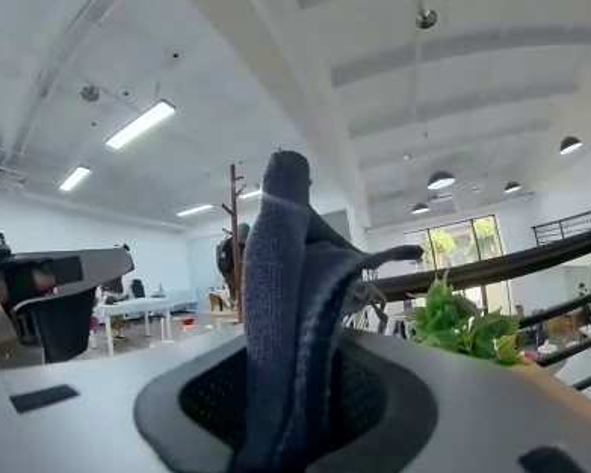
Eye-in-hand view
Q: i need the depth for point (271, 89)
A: 4ft.
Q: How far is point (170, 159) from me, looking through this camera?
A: 13ft.
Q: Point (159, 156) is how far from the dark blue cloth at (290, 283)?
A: 16ft.
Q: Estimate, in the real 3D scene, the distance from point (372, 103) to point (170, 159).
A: 13ft.
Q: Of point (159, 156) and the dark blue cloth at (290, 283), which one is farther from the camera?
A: Point (159, 156).
